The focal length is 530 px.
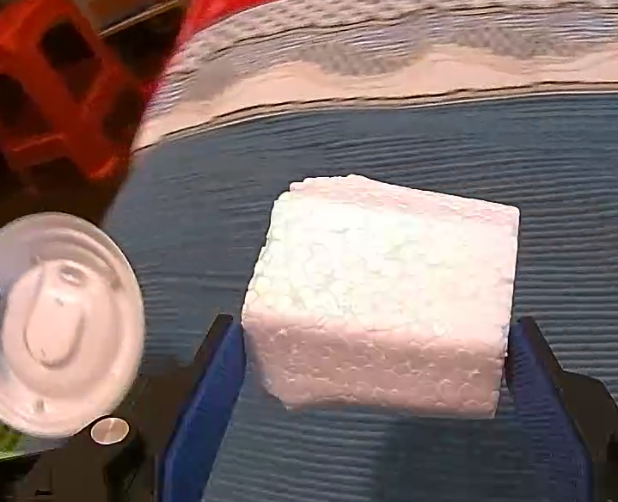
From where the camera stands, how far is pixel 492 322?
0.111m

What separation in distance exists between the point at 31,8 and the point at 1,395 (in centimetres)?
125.8

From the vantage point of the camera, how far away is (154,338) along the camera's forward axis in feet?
0.912

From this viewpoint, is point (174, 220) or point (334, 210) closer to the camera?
point (334, 210)

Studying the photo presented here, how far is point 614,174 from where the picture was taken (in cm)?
23.6

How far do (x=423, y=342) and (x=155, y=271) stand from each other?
0.752 feet

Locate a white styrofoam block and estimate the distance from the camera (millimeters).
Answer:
(385,303), 117 millimeters

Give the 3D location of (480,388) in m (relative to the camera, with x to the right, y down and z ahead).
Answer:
(0.039, 0.032, 0.115)

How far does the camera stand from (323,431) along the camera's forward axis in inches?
8.50

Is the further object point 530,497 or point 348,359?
point 530,497

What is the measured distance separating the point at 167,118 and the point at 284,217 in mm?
346

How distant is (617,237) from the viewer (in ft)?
0.712

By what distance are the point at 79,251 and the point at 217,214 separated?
11.0cm

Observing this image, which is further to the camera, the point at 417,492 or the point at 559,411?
the point at 417,492

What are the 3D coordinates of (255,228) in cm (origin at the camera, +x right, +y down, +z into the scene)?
(-3.0, -1.3, 29.9)

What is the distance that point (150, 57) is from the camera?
5.233 ft

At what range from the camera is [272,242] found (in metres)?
0.129

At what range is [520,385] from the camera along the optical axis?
0.103 meters
